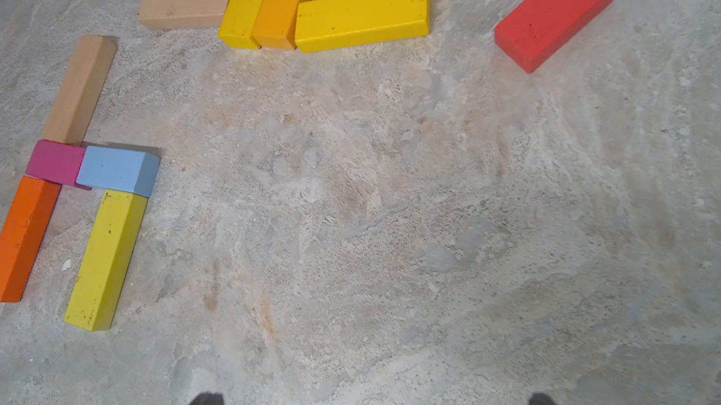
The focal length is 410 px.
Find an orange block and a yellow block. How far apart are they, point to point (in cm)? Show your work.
Orange block: pixel (16, 251), depth ~ 31.3 cm
Yellow block: pixel (121, 208), depth ~ 29.0 cm
Difference across the image ~ 10.0 cm
Depth difference = 31.3 - 29.0 = 2.3 cm
Distance = sqrt(difference across the image**2 + depth difference**2) = sqrt(10.0**2 + 2.3**2) = 10.3 cm
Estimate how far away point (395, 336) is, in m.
0.222
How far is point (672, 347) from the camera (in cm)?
18.3
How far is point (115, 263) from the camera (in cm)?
28.3
